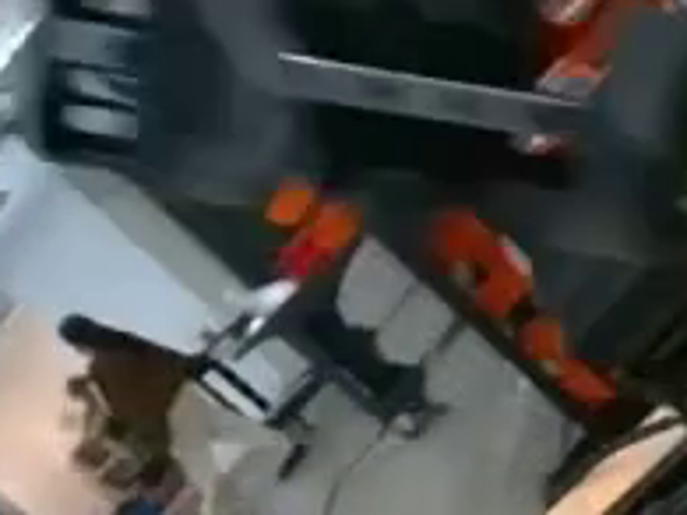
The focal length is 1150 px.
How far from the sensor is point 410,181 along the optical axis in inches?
11.63

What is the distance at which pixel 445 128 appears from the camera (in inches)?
11.21

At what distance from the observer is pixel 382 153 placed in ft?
0.954

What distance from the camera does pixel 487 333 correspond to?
271.2cm

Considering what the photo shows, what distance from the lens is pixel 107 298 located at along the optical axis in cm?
477.5

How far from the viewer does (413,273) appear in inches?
108.46

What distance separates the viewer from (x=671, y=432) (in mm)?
722

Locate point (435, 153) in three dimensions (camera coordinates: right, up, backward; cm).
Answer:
(2.4, 2.5, -28.9)

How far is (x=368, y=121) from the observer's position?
0.934ft

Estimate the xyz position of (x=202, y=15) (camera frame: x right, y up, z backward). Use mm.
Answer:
(-30, 51, -256)

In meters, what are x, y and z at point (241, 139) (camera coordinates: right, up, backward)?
(-0.021, 0.025, -0.251)

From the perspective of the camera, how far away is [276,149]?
24.1 centimetres
